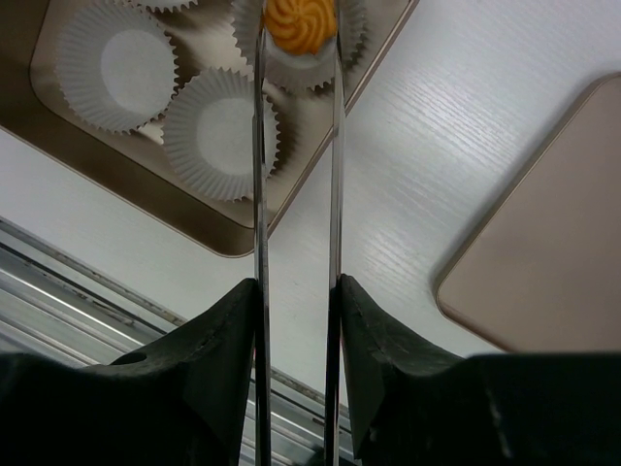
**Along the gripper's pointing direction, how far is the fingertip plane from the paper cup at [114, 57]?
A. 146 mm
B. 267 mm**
A

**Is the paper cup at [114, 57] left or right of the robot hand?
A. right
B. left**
B

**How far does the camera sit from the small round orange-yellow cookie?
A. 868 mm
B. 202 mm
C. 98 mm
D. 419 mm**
B

